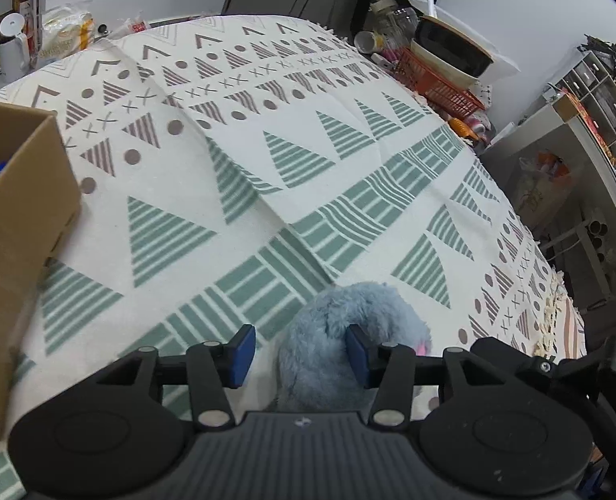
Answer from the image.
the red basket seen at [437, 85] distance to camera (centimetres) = 45
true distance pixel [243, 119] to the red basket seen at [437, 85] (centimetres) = 38
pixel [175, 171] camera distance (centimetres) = 22
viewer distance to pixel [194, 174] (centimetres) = 22
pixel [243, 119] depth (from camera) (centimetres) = 28
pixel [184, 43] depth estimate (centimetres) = 31
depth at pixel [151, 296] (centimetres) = 18
